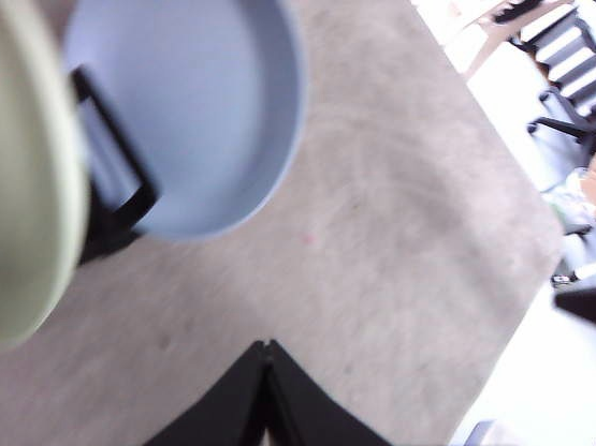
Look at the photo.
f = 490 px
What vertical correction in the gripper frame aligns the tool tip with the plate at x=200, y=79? up 0.068 m
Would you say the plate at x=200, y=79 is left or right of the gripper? left
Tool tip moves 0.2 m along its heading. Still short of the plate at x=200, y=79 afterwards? yes
